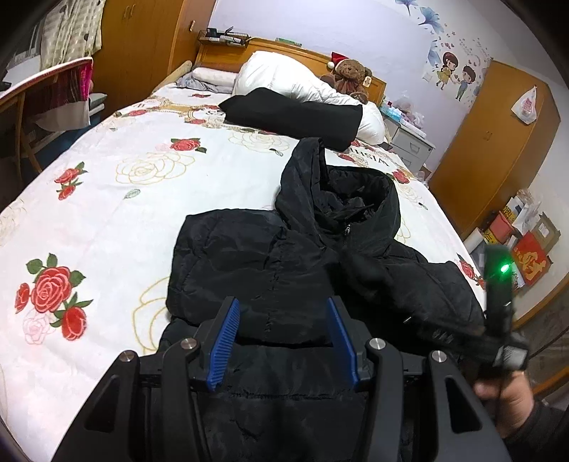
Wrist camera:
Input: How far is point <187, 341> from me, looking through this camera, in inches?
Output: Looks like 2.9 in.
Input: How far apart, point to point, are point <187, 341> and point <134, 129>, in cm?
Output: Approximately 78.0 cm.
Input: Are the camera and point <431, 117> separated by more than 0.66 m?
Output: Yes
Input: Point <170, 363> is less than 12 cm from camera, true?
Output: Yes
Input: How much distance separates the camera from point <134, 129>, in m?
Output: Roughly 0.542 m from the viewpoint.
